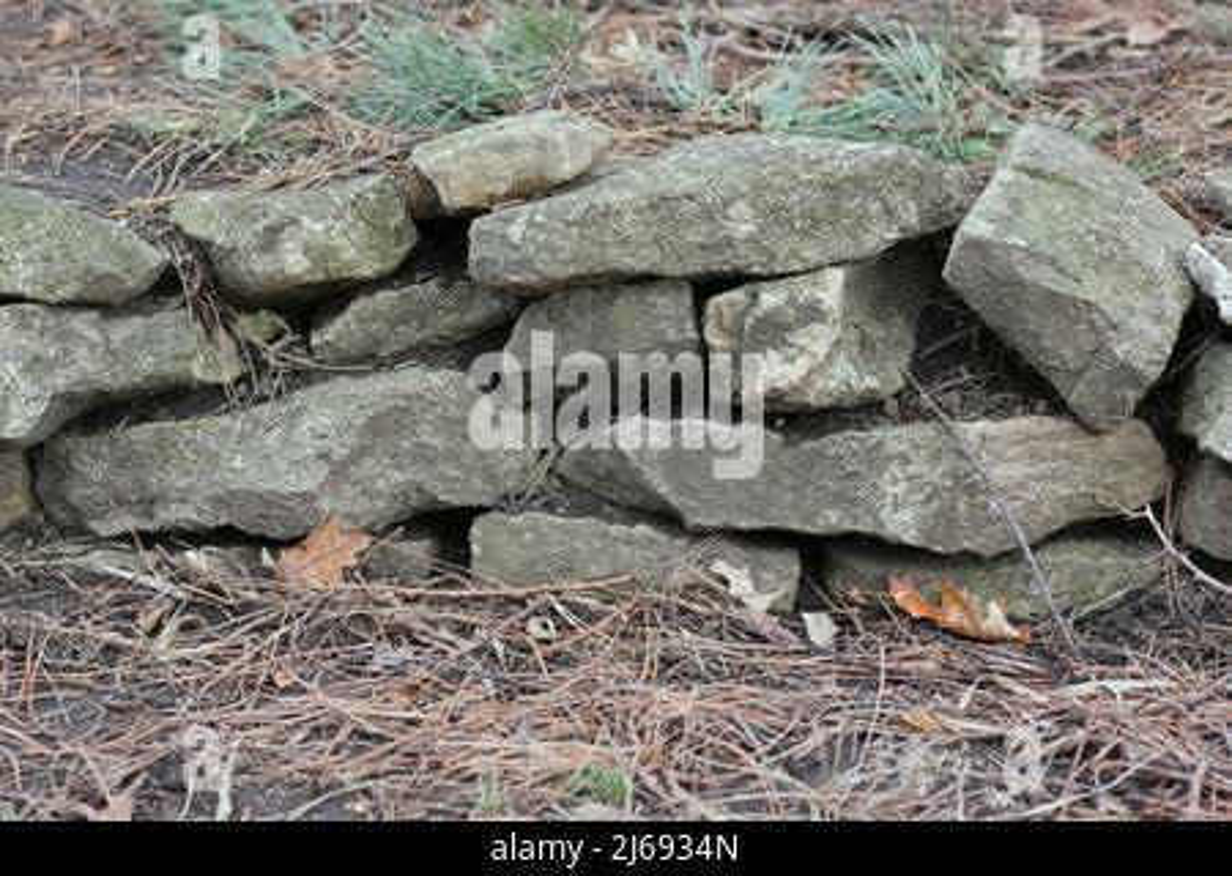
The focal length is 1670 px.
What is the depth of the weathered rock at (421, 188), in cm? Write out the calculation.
Edges: (410, 163), (427, 220)
True size: about 10.5 cm
Size in the image = sqrt((427 - 410)^2 + (220 - 163)^2) = 59 px
Depth = focal length * true size / size in the image = 1670 * 10.5 / 59 = 297.2 cm
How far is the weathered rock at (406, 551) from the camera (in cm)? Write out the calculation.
Edges: (362, 554), (441, 554)
True size: about 14.4 cm
Size in the image = 441 - 362 = 79 px
Depth = focal length * true size / size in the image = 1670 * 14.4 / 79 = 304.4 cm
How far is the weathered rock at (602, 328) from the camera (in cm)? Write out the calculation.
Edges: (507, 341), (698, 323)
True size: about 33.4 cm
Size in the image = sqrt((698 - 507)^2 + (341 - 323)^2) = 192 px
Depth = focal length * true size / size in the image = 1670 * 33.4 / 192 = 290.5 cm
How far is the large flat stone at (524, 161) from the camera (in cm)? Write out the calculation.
Edges: (428, 183), (613, 130)
True size: about 33.5 cm
Size in the image = sqrt((613 - 428)^2 + (183 - 130)^2) = 192 px
Depth = focal length * true size / size in the image = 1670 * 33.5 / 192 = 291.4 cm
